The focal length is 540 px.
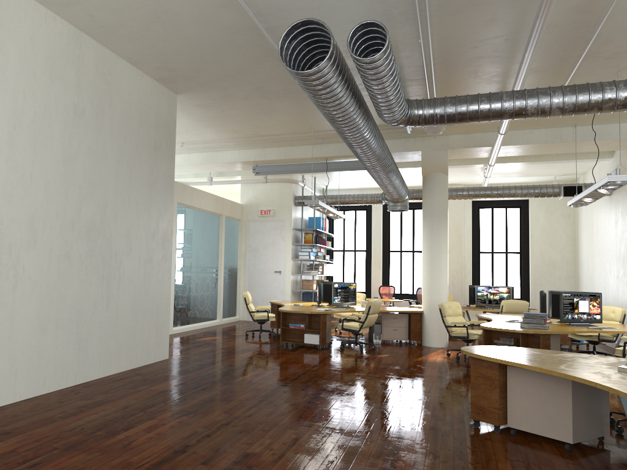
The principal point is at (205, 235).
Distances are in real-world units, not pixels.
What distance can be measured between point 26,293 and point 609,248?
13.2 m

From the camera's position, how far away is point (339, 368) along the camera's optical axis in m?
8.54

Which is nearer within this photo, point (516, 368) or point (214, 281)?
point (516, 368)

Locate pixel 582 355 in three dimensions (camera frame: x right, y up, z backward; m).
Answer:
(3.75, -1.20, -5.40)

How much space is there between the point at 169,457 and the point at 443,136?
31.6 ft

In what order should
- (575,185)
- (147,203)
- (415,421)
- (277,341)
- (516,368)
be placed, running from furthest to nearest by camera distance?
(575,185)
(277,341)
(147,203)
(415,421)
(516,368)

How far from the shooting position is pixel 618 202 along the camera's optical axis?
12.0 m

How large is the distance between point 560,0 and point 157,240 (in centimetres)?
595

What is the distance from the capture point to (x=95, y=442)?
4.56 m

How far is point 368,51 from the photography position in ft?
17.7

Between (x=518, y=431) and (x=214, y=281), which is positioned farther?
(x=214, y=281)

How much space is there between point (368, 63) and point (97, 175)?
3.75 metres

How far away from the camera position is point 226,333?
12.7m

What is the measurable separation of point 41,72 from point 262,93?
4.06 meters

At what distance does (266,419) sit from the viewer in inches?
214

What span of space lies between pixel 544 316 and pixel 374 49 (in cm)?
531

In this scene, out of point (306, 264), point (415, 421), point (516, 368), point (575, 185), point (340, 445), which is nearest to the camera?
point (340, 445)

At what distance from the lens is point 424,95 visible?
29.2 feet

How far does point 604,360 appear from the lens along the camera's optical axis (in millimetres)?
5063

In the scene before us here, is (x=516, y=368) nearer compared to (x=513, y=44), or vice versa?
(x=516, y=368)

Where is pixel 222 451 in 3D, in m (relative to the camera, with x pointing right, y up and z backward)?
(0.14, -1.77, -4.44)

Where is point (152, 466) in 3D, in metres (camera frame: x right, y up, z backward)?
(-0.39, -1.73, -4.05)

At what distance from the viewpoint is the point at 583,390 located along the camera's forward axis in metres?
4.80
